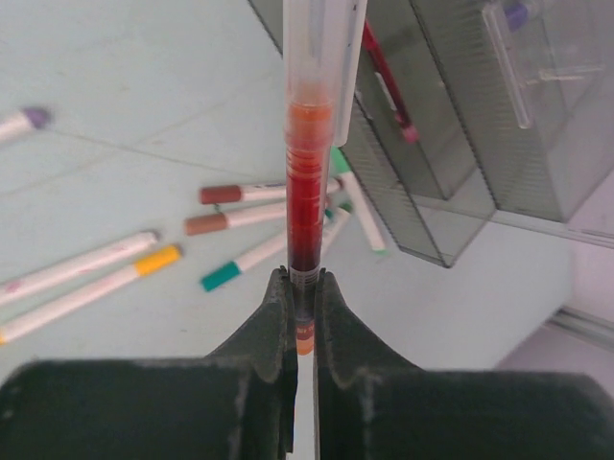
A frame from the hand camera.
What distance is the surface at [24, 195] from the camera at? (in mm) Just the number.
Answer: 252
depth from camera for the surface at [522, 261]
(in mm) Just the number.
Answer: 536
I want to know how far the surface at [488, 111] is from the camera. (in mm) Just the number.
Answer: 243
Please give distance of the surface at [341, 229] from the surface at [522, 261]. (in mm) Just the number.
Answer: 301
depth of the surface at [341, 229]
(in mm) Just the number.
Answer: 375
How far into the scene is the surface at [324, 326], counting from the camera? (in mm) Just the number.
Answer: 92
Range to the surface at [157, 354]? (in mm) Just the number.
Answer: 315
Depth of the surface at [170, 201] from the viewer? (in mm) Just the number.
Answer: 297
